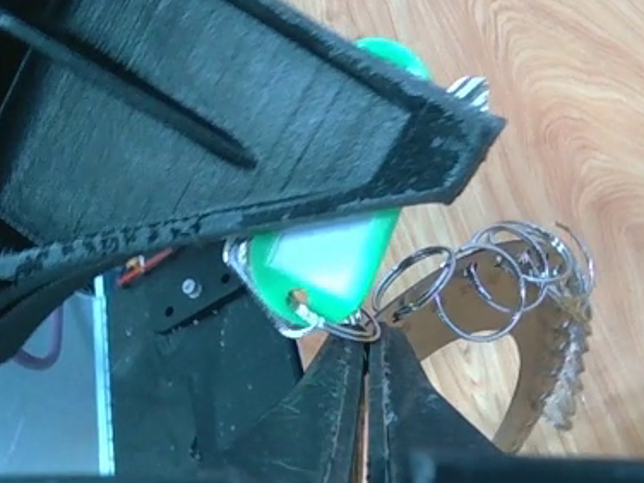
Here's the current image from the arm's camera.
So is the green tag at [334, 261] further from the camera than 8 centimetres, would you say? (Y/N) Y.
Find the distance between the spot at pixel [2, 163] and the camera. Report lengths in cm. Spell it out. Thirteen centimetres.
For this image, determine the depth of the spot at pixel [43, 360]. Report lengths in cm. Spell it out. Forty-seven centimetres.
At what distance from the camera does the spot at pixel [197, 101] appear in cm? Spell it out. Twelve centimetres.
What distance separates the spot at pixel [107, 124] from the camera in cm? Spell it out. Twelve centimetres.
